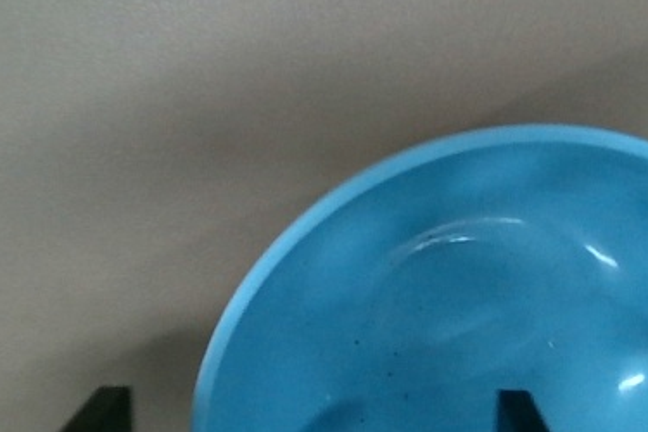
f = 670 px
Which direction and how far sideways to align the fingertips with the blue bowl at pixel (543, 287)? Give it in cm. 6.0 cm right
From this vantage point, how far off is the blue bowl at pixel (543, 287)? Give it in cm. 17.9 cm
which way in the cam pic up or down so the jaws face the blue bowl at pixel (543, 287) up
